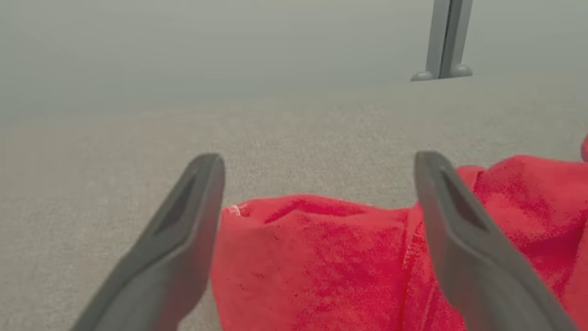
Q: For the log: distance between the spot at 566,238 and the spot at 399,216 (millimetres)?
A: Somewhere around 71 millimetres.
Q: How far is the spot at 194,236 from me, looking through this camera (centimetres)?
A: Estimated at 9.0 centimetres.
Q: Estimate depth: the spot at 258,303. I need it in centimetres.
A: The camera is 21.0 centimetres from the spot at 258,303.
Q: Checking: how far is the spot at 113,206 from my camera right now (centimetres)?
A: I'd say 32.3 centimetres.
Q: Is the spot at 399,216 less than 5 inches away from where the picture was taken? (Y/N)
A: N.
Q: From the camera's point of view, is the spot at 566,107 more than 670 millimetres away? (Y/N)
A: N.
